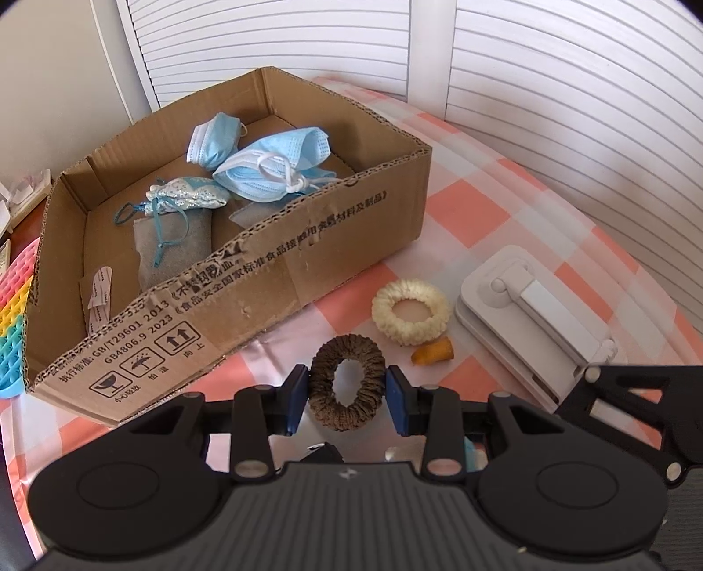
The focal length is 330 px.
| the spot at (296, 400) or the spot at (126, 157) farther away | the spot at (126, 157) |
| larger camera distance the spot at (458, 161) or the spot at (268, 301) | the spot at (458, 161) |
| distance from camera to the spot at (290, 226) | 14 cm |
